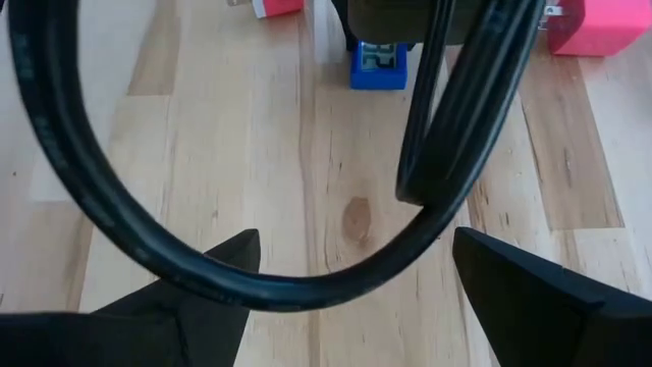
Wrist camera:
Suppose the pink plug block at (598, 27) leans over sideways onto the small blue block at (379, 62). Which side of the pink plug block at (598, 27) should be propped, right or left, camera's view? -> Left.
Suppose a camera move to centre the pink plug block at (598, 27) is too small. Which side of centre will the pink plug block at (598, 27) still be on, right or left? -> Right.
